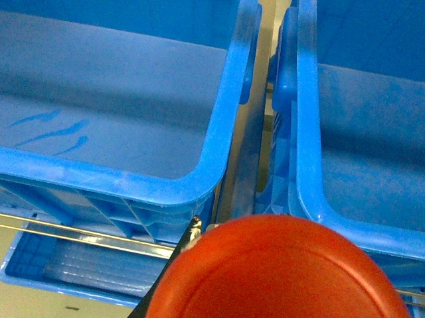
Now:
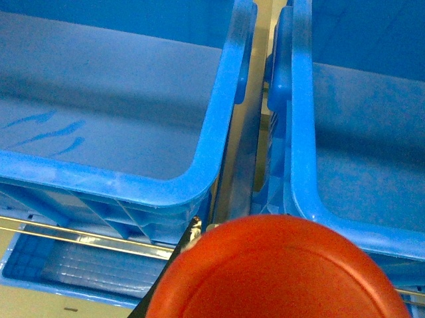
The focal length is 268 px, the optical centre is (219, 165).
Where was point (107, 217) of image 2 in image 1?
[111, 216]
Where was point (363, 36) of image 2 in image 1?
[367, 37]
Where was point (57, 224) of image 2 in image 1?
[61, 223]
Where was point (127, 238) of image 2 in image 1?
[131, 237]
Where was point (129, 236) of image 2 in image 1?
[133, 235]
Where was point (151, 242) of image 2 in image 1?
[154, 242]
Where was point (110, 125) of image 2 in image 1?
[114, 124]
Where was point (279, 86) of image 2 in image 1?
[284, 87]
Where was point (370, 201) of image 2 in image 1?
[373, 201]
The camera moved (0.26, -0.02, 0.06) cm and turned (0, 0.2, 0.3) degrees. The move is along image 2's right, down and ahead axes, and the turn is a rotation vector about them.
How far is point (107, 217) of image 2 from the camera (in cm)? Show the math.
Match in image 1: (111, 216)
Lens distortion: small
Corrected for the turn = (111, 216) rotated by (0, -0.2, -0.3) degrees = (110, 217)
Disparity in x = 110 - 107 = 3 px, too small to triangulate
Estimated depth ≈ 20.0 cm
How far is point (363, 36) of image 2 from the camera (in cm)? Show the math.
Match in image 1: (367, 37)
Lens distortion: small
Corrected for the turn = (367, 37) rotated by (0, -0.2, -0.3) degrees = (365, 36)
Disparity in x = 365 - 363 = 2 px, too small to triangulate
Estimated depth ≈ 36.2 cm
